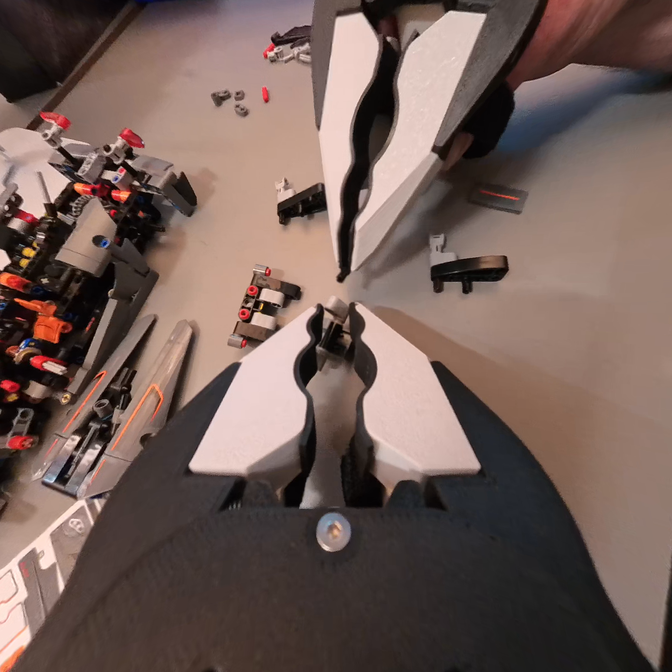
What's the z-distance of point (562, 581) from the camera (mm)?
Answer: roughly 47 mm
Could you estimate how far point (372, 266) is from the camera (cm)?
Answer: roughly 18.4 cm
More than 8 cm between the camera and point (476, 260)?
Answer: yes
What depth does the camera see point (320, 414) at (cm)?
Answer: roughly 16.0 cm
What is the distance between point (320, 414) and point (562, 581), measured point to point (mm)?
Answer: roughly 122 mm
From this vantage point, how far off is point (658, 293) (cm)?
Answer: roughly 14.9 cm
